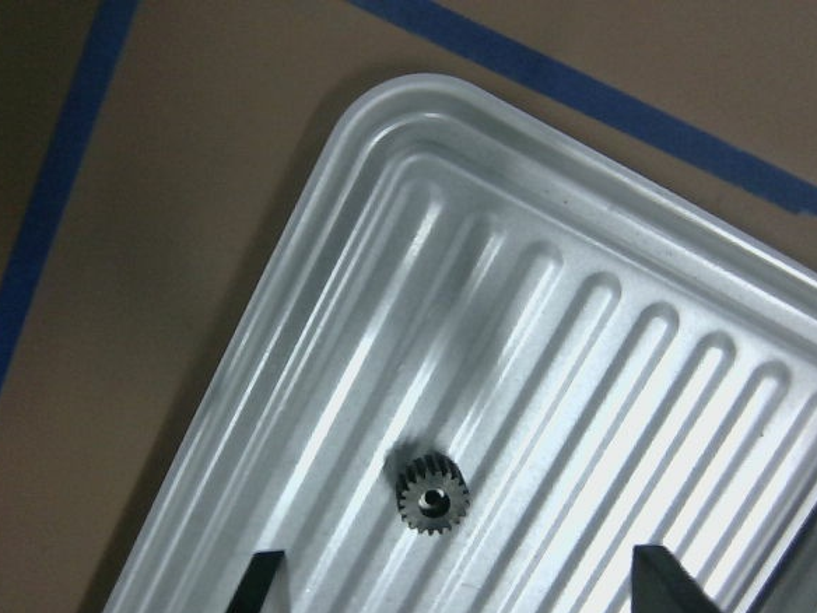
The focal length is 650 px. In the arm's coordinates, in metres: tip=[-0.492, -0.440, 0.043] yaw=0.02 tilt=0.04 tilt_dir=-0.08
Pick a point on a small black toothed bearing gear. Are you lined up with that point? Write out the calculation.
Small black toothed bearing gear: at (431, 490)
Going straight down, the gripper lands at: (445, 521)
Offset right in the image ≈ -0.004 m
Offset up in the image ≈ 0.008 m
Image right, in the arm's axes = (cos(yaw), sin(yaw)) = (cos(0.02), sin(0.02)) = (1.000, 0.020)
Image up, in the arm's axes = (-sin(yaw), cos(yaw)) = (-0.020, 1.000)
Move = offset right × image right + offset up × image up = -0.004 × (1.000, 0.020) + 0.008 × (-0.020, 1.000) = (-0.004, 0.008) m
New position = tip + move = (-0.492, -0.440) + (-0.004, 0.008) = (-0.496, -0.432) m
Length of the move = √((-0.004)² + 0.008²) = 0.009 m
Lined up (within 0.02 m)? 0.009 < 0.02, so yes
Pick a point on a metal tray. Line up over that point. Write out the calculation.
Metal tray: at (481, 294)
Going straight down, the gripper lands at: (445, 521)
Offset right in the image ≈ 0.012 m
Offset up in the image ≈ 0.065 m
Image right, in the arm's axes = (cos(yaw), sin(yaw)) = (cos(0.02), sin(0.02)) = (1.000, 0.020)
Image up, in the arm's axes = (-sin(yaw), cos(yaw)) = (-0.020, 1.000)
Move = offset right × image right + offset up × image up = 0.012 × (1.000, 0.020) + 0.065 × (-0.020, 1.000) = (0.011, 0.065) m
New position = tip + move = (-0.492, -0.440) + (0.011, 0.065) = (-0.481, -0.375) m
Length of the move = √(0.011² + 0.065²) = 0.066 m
Lined up before the move (within 0.02 m)? 0.066 ≥ 0.02, so no
